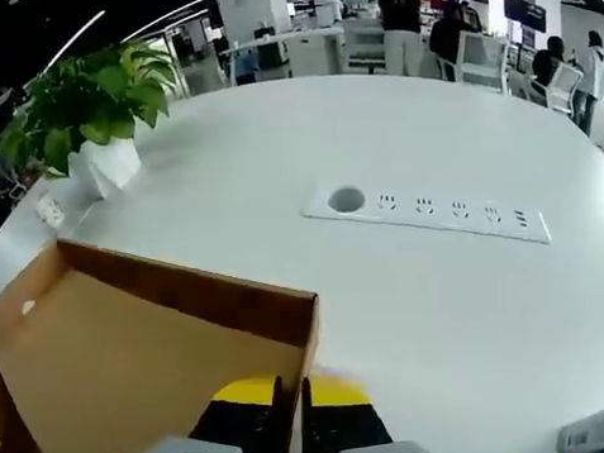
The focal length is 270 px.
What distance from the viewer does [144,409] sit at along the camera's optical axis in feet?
0.347

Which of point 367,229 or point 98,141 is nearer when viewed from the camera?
point 367,229

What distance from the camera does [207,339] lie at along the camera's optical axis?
141mm

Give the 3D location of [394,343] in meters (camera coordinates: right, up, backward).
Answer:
(0.070, -0.086, -0.178)

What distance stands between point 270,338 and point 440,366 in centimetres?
12.6

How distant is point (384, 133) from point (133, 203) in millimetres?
427

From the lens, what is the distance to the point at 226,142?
18.44 inches

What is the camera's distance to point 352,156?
14.21 inches

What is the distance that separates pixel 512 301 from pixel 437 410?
0.118 metres

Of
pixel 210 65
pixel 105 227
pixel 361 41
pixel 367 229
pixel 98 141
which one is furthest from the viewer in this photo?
pixel 210 65

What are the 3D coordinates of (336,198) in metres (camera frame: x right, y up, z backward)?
(0.039, 0.032, -0.302)

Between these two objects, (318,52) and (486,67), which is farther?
(318,52)

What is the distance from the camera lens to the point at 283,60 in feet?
11.885

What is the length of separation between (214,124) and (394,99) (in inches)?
15.85

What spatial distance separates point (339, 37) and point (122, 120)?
2.793 metres

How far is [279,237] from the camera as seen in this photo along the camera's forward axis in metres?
0.273

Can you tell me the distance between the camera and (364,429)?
59 mm

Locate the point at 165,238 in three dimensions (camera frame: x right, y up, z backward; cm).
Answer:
(-17.0, -1.2, -30.4)

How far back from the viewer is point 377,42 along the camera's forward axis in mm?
2222

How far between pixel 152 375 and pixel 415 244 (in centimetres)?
23.9

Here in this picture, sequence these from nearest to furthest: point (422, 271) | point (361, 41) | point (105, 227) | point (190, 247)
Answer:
point (422, 271) < point (190, 247) < point (105, 227) < point (361, 41)

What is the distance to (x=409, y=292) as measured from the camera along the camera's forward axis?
205mm

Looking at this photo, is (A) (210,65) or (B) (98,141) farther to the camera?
(A) (210,65)
